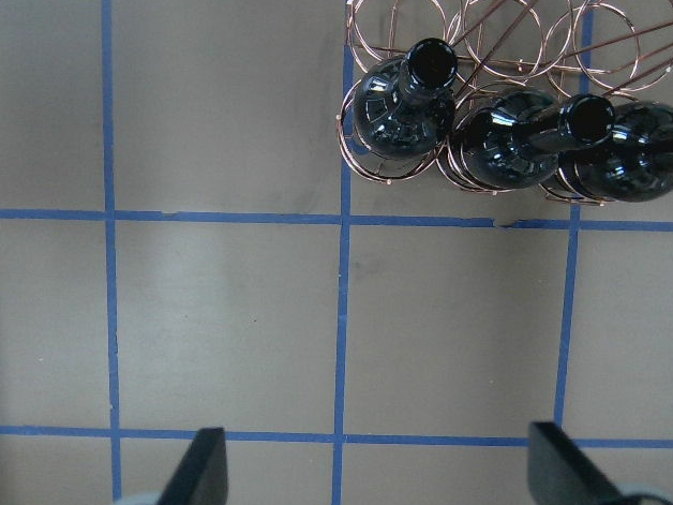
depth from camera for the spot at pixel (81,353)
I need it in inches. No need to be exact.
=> 21 inches from the camera.
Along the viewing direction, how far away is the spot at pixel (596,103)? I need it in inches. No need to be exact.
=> Roughly 10 inches.
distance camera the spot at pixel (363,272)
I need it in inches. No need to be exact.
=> Close to 21 inches.
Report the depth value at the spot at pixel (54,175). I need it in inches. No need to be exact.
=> 20 inches from the camera.
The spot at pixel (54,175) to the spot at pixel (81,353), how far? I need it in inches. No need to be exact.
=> Roughly 8 inches in a straight line.
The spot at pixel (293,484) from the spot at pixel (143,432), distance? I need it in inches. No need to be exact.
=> My estimate is 7 inches.
